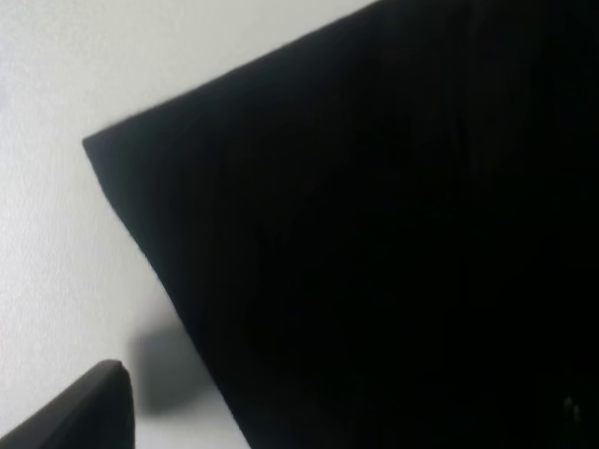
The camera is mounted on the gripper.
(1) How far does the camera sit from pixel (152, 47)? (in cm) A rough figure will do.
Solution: 10 cm
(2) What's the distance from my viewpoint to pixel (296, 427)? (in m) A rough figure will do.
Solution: 0.12 m
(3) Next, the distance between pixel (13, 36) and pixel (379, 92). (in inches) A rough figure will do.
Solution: 2 in
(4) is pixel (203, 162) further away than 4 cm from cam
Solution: Yes
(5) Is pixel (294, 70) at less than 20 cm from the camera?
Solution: Yes
